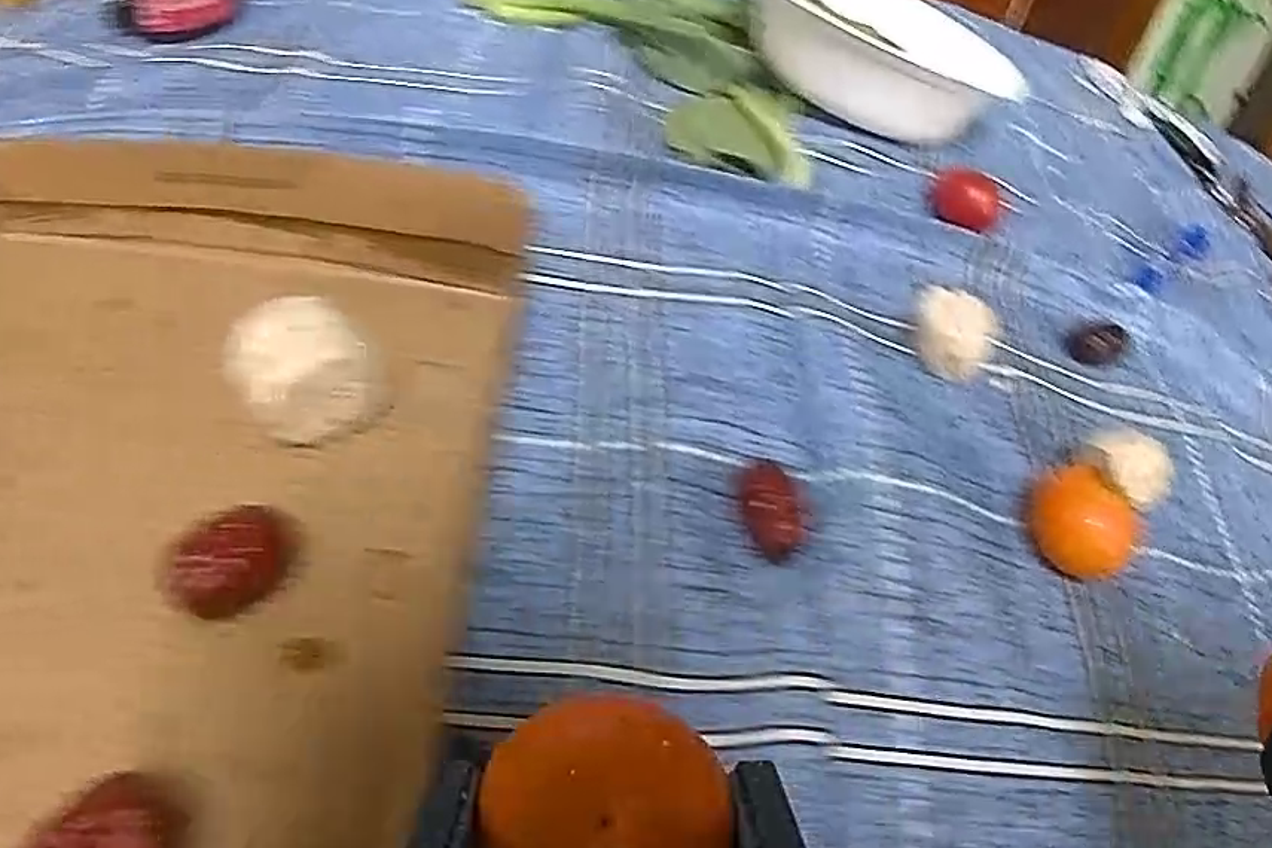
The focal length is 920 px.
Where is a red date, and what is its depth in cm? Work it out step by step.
Position in the image: (771, 503)
Endpoints: (747, 463), (796, 550)
Span in pixels = √((796 − 747)² + (550 − 463)²) = 100 px
True span ≈ 2.7 cm
Distance = focal length × true span / span in pixels = 920 × 2.7 / 100 = 24.8 cm
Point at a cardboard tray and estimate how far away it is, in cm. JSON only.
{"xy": [43, 314], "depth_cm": 24.4}
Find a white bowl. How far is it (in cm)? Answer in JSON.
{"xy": [894, 66], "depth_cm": 34.7}
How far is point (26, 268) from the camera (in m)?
0.255
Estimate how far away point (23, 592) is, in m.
0.190
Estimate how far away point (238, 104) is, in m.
0.327
